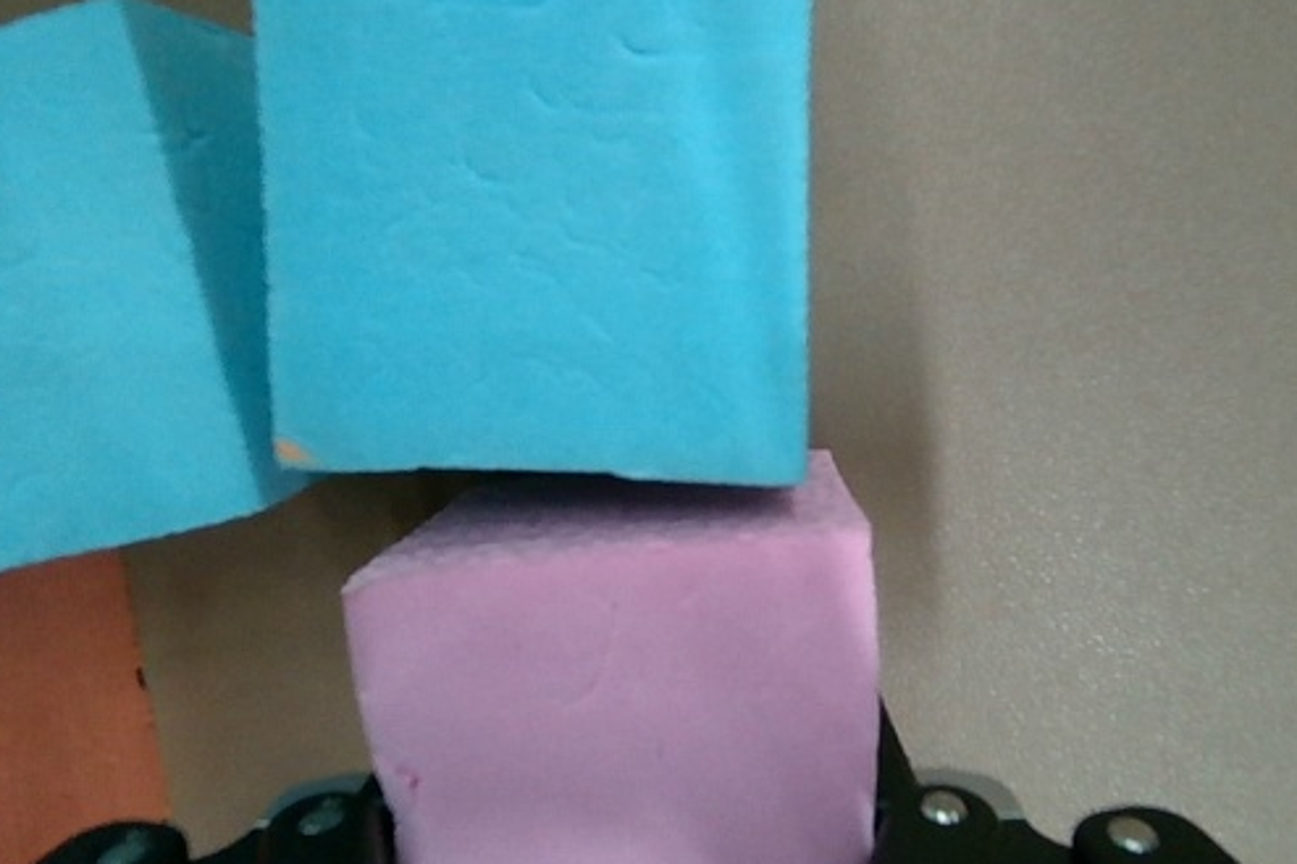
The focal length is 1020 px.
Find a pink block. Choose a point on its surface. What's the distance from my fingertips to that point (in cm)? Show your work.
Where the fingertips would meet: at (658, 707), depth ≈ 16.4 cm
Pink block: at (618, 676), depth ≈ 11.2 cm
Ahead = object depth - fingertip depth = 11.2 - 16.4 = -5.2 cm
Right of the fingertips ≈ -0.1 cm
Down from the fingertips ≈ -2.2 cm
Distance = sqrt(ahead^2 + right^2 + down^2) = sqrt((-5.2)^2 + (-0.1)^2 + (-2.2)^2) = 5.6 cm
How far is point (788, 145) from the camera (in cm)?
10.8
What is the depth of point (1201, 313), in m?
0.17
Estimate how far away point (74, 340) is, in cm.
11.5
